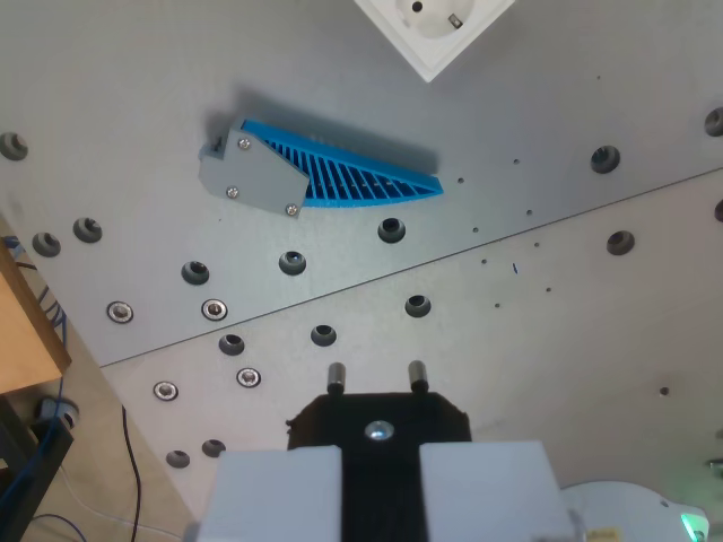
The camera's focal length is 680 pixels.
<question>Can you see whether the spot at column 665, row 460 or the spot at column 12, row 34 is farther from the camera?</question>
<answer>the spot at column 665, row 460</answer>
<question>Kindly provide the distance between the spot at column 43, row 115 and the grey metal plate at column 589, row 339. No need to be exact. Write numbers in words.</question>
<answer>three hundred eighty-eight millimetres</answer>
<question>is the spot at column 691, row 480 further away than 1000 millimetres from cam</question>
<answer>no</answer>
